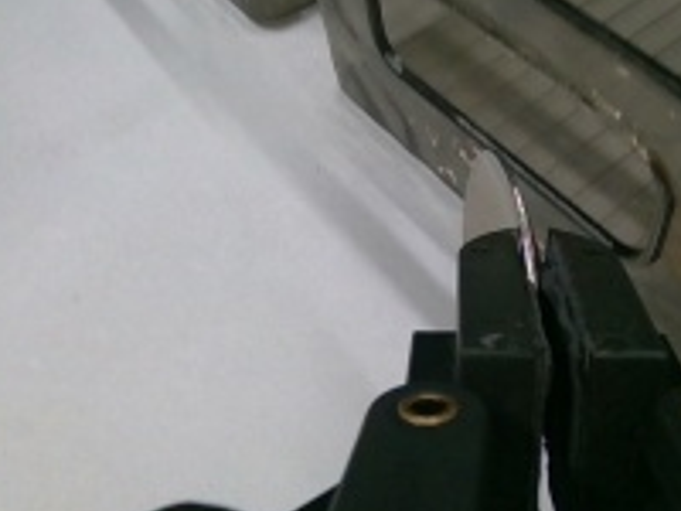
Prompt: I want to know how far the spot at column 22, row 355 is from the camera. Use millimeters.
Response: 188 mm.

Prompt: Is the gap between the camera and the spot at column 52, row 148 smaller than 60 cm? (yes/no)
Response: Yes.

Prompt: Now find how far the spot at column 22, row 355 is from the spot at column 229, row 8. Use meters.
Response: 0.127 m.

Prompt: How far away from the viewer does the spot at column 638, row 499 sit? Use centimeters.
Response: 7.2 cm.

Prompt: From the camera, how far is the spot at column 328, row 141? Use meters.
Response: 0.208 m.

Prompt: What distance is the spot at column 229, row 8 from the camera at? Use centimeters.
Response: 24.9 cm.

